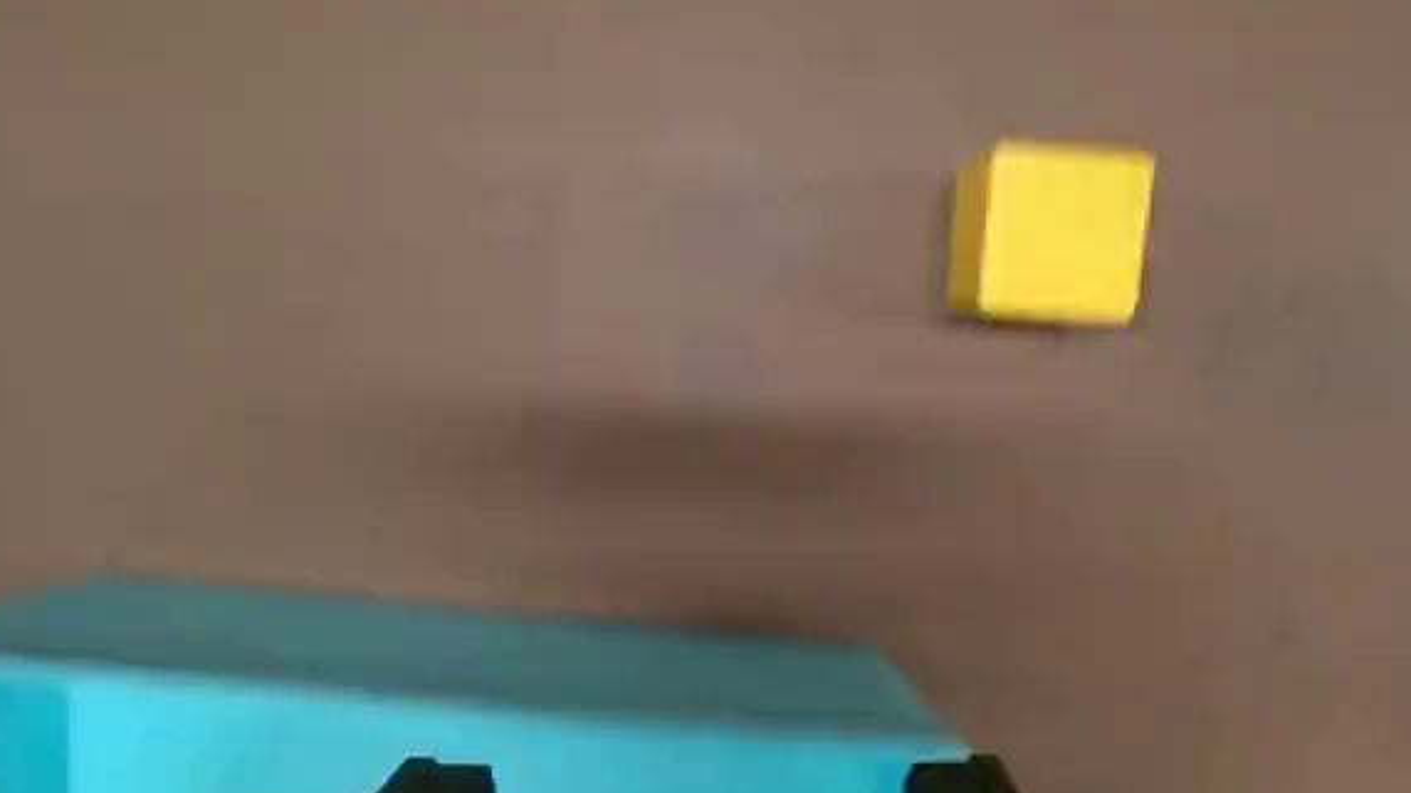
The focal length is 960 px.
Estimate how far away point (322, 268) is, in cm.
32.4
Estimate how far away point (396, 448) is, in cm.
33.6
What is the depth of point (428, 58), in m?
0.314
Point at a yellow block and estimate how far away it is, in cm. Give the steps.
Position in the image: (1046, 218)
Endpoints: (1043, 323), (1056, 145)
Size in the image = sqrt((1056 - 1043)^2 + (323 - 145)^2) = 178 px
Physical size ≈ 5.2 cm
Depth = focal length * physical size / size in the image = 960 * 5.2 / 178 = 28.0 cm
